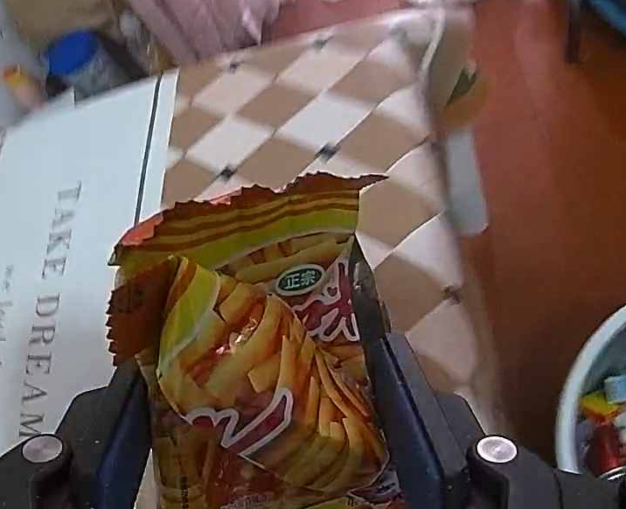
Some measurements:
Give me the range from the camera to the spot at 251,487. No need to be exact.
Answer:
0.11 m
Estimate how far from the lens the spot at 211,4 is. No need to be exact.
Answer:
0.96 m
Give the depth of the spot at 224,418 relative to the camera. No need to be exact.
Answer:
0.10 m
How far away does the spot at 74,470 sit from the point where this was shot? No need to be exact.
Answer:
0.08 m
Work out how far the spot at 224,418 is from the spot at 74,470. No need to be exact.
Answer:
0.03 m
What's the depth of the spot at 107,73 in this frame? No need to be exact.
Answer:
1.11 m
